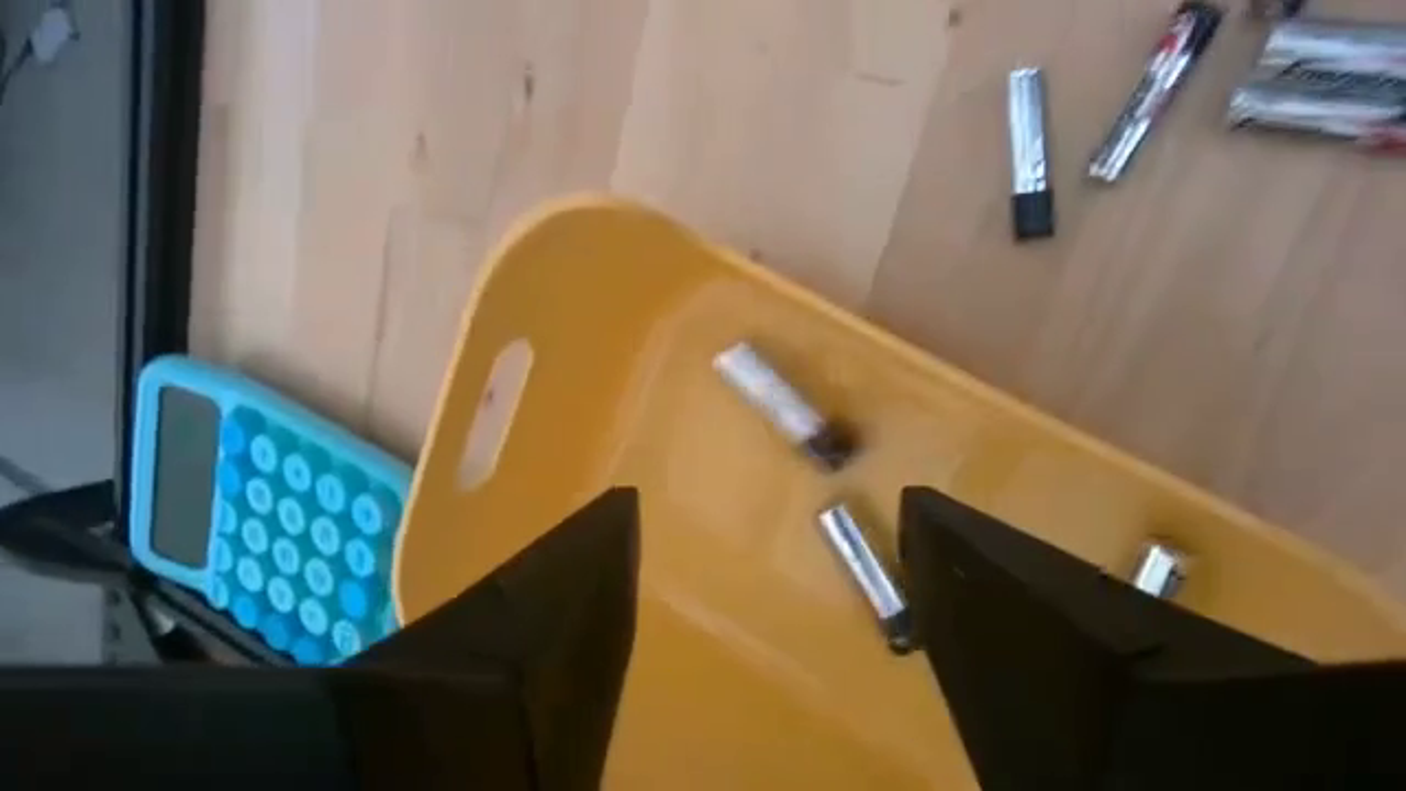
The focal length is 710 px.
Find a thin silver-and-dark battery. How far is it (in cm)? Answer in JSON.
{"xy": [842, 530], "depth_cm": 22.0}
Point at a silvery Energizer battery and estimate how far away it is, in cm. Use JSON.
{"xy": [1033, 198], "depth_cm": 18.7}
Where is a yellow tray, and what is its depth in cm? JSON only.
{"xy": [774, 702], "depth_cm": 23.4}
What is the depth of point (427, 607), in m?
0.214
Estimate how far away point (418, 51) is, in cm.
26.0
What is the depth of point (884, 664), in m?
0.227
